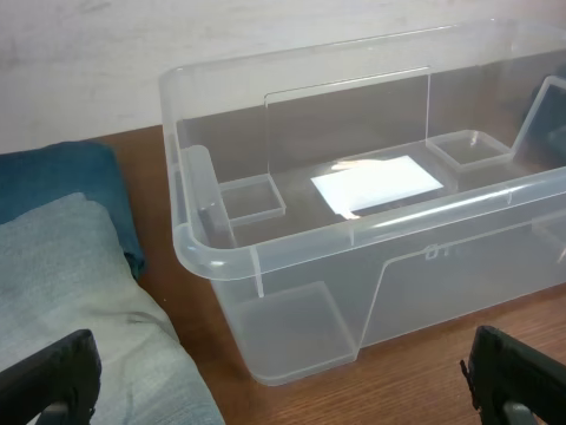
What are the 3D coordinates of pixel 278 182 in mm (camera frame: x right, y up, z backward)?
(-5, 34, -441)

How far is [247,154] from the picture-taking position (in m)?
0.429

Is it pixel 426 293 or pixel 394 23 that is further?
pixel 394 23

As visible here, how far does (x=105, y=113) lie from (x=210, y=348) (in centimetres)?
42.7

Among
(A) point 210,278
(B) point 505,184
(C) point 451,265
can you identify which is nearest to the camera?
(A) point 210,278

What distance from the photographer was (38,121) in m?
0.545

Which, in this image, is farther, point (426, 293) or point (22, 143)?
point (22, 143)

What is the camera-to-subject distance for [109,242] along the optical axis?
0.928 ft

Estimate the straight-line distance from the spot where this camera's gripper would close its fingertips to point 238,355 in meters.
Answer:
0.195

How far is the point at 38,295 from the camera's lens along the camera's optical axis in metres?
0.258

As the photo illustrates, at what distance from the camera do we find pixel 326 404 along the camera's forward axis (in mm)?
244

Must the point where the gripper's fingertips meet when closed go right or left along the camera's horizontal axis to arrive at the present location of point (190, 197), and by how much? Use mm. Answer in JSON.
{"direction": "left", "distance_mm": 48}

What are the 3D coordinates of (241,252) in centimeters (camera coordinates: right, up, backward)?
(-1.8, -1.7, -16.8)

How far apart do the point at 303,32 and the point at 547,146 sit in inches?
14.31

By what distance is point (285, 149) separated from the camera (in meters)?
0.440

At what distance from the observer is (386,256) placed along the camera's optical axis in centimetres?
19.8

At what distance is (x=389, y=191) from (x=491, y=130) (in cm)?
18.3

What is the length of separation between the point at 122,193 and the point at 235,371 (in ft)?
0.722

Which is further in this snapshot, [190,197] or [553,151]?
[553,151]

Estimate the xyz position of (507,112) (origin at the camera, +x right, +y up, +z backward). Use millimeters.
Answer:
(269, 119, -451)

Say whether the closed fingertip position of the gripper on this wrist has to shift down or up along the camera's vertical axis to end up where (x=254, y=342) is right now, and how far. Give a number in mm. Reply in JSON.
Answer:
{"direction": "down", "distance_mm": 40}

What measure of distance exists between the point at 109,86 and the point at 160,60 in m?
0.082

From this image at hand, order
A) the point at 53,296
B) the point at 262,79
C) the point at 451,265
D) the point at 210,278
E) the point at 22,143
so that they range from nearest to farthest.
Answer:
the point at 210,278, the point at 451,265, the point at 53,296, the point at 262,79, the point at 22,143

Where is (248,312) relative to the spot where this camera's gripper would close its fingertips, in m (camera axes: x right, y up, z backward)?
(-0.018, -0.017, -0.099)

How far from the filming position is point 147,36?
0.520 m

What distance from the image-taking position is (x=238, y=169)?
0.437 meters

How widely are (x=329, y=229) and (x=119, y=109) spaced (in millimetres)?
497
